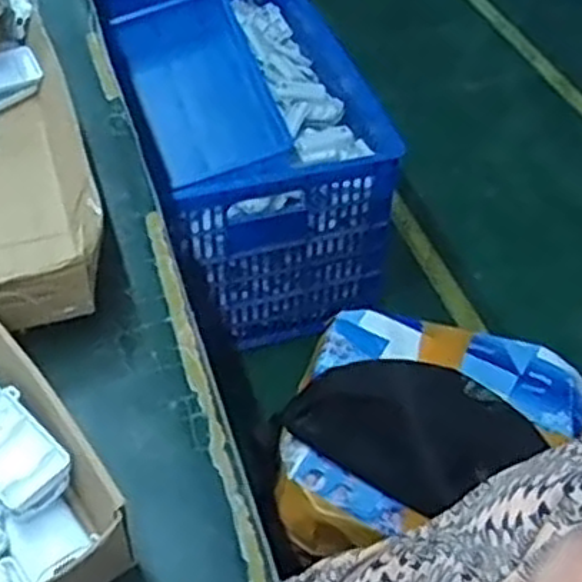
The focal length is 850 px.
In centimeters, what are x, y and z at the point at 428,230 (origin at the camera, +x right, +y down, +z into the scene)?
(27.9, -12.3, 173.7)

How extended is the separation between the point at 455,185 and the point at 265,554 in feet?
4.386

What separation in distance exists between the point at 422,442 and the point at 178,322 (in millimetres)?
274

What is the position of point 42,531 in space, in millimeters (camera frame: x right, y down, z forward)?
(-153, 147, 521)

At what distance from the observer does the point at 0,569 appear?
49.7cm

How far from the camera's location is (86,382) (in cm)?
59.4

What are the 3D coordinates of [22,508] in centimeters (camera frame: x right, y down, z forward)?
(-15.9, 12.9, 50.2)

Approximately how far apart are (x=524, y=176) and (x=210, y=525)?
142.9 cm

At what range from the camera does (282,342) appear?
1.575 metres

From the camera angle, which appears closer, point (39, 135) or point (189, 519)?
point (189, 519)

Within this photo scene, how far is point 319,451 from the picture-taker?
84.9 cm

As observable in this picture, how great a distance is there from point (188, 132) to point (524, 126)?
88.7cm

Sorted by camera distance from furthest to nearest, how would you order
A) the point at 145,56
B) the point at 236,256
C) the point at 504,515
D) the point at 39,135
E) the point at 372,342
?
the point at 145,56
the point at 236,256
the point at 372,342
the point at 39,135
the point at 504,515

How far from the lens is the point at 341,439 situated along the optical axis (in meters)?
0.832

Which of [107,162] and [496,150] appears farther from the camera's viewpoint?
[496,150]

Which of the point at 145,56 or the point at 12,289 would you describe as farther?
the point at 145,56

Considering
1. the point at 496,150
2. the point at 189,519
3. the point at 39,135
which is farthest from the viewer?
the point at 496,150

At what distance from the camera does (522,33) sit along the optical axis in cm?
230.2

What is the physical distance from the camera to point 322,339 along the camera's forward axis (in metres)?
0.960

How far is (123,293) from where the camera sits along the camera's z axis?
66.3 cm

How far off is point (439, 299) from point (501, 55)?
3.067 ft

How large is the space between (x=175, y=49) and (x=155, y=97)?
100 mm

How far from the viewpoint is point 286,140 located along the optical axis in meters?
1.415
